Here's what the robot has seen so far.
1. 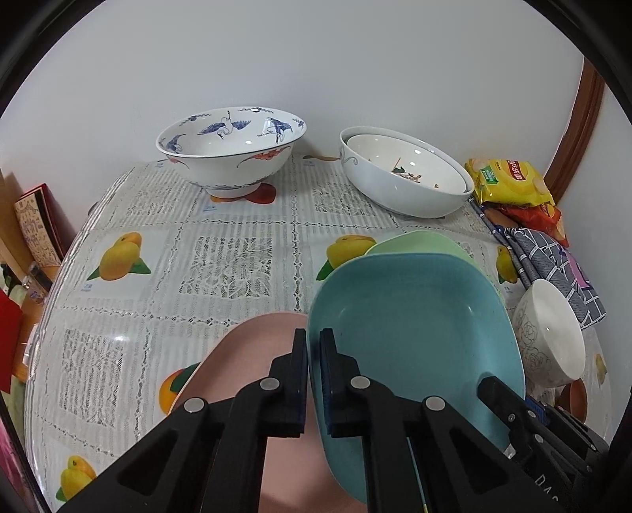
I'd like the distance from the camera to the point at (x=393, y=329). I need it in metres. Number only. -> 0.150
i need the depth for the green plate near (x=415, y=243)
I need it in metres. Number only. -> 0.229
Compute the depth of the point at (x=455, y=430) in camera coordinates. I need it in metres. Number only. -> 0.054
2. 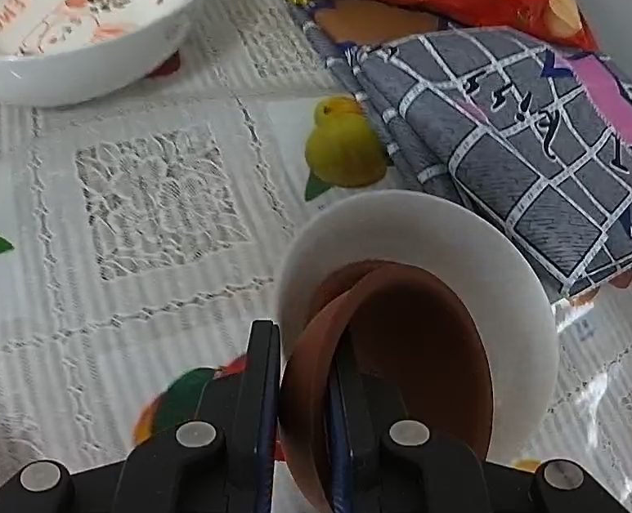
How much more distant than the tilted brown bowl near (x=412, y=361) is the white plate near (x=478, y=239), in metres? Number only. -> 0.085
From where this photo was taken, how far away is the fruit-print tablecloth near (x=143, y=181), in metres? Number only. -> 0.253
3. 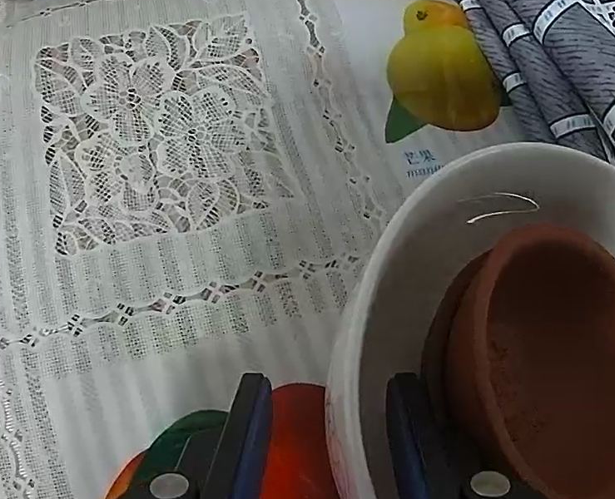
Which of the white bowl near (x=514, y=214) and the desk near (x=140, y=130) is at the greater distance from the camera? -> desk
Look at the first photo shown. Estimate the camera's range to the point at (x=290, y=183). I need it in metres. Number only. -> 0.310
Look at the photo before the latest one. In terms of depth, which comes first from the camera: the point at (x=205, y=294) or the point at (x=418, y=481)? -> point at (x=418, y=481)
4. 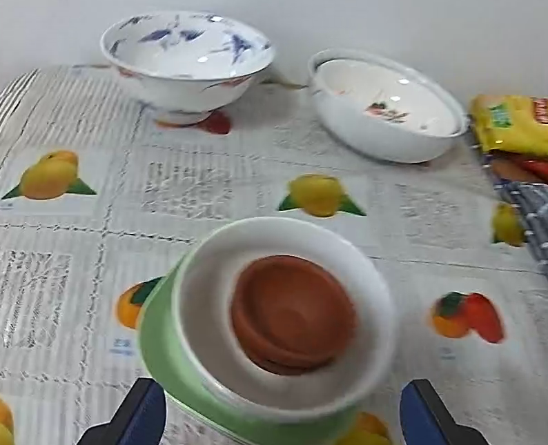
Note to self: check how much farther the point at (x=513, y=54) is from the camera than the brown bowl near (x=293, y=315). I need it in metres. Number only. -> 0.301
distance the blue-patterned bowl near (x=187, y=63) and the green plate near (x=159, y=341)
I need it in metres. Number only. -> 0.366
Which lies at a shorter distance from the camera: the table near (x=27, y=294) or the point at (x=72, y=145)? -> table near (x=27, y=294)
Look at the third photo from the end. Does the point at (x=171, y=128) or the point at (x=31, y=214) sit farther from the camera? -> point at (x=171, y=128)
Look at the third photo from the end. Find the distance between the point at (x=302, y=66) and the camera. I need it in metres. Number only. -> 0.326
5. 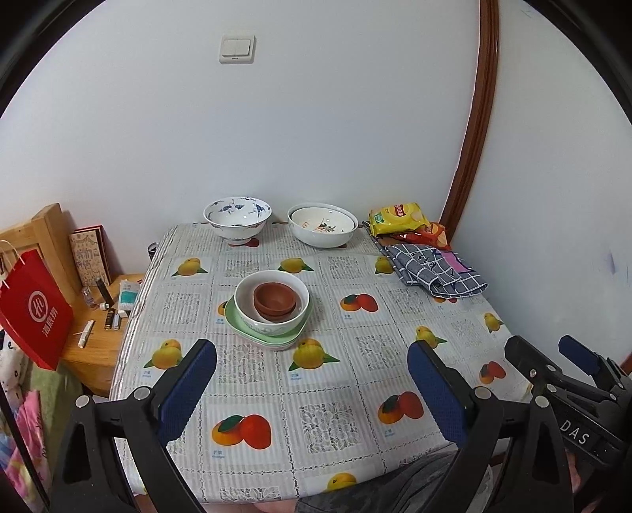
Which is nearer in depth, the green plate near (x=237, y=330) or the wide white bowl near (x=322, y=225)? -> green plate
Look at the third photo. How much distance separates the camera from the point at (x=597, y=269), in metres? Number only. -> 0.115
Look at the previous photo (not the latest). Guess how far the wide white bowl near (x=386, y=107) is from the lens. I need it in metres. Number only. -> 0.541
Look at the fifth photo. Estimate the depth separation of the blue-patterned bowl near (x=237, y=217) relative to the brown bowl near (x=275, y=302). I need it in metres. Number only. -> 0.255
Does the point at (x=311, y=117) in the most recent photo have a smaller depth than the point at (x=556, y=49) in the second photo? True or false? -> False
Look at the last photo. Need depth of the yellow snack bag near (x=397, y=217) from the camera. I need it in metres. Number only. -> 0.697
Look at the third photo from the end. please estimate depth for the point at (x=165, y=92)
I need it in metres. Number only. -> 0.164
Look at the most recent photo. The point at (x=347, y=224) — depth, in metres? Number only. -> 0.694
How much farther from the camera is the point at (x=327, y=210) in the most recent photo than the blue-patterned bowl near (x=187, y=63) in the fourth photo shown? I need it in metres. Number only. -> 0.247
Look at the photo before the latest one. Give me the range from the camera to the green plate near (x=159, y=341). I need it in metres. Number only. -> 0.229
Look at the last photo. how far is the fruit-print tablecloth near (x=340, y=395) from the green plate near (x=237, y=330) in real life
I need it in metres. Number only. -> 0.192
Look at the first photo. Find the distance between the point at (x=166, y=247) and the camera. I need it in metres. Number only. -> 0.215
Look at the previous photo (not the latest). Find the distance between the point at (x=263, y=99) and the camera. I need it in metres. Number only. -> 0.512
